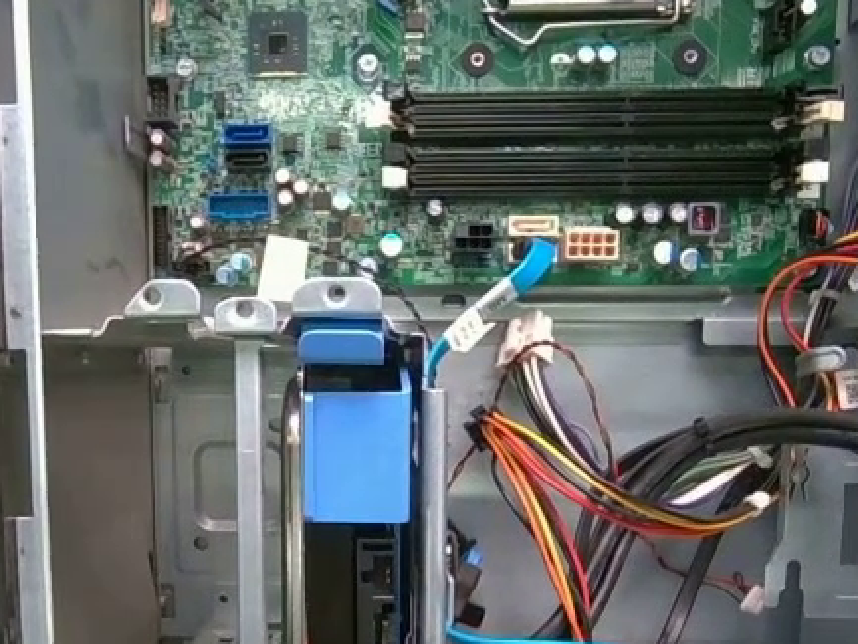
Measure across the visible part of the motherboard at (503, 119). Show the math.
Physical size ≈ 24.0 cm
Edge pixels: (147, 119), (839, 119)
Size in the image = 839 - 147 = 692 px
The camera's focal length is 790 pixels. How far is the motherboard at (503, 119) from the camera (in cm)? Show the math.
Distance = focal length × physical size / size in the image = 790 × 24.0 / 692 = 27.4 cm
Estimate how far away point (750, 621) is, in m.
0.313
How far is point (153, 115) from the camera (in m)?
0.286
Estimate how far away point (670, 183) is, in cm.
28.0
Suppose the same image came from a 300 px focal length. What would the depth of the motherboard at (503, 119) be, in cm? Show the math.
Distance = focal length × physical size / size in the image = 300 × 24.0 / 692 = 10.4 cm
